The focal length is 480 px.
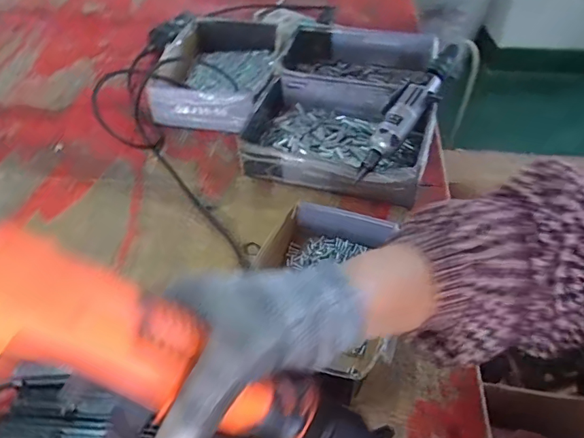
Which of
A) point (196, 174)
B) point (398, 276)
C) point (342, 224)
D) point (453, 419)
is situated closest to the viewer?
point (398, 276)

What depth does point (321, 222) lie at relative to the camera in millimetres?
559

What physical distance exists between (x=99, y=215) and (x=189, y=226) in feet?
0.387

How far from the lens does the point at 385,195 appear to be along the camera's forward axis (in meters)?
0.615

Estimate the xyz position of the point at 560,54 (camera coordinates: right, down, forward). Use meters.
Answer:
(1.093, -0.669, 1.955)

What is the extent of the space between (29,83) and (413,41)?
688 millimetres

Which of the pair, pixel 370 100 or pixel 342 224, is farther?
pixel 370 100

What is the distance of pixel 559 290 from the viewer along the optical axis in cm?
30.5

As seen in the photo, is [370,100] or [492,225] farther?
[370,100]

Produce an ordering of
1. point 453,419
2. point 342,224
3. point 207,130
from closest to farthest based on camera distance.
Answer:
point 453,419, point 342,224, point 207,130

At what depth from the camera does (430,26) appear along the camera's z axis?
224.6 cm

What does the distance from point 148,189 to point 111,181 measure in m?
0.054

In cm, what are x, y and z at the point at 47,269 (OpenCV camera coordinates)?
(-10.1, 2.1, 19.8)

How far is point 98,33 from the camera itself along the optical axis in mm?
1175

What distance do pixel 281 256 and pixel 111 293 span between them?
31.8 centimetres

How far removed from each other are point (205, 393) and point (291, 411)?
0.061m

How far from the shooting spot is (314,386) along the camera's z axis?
0.849ft

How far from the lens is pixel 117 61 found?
3.145 feet

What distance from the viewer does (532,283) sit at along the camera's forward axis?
1.010ft

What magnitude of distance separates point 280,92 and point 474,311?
20.76 inches

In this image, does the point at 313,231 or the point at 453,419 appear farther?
the point at 313,231

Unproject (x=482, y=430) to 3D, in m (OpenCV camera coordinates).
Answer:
(0.168, 0.187, 0.425)

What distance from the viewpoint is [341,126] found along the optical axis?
0.734 metres
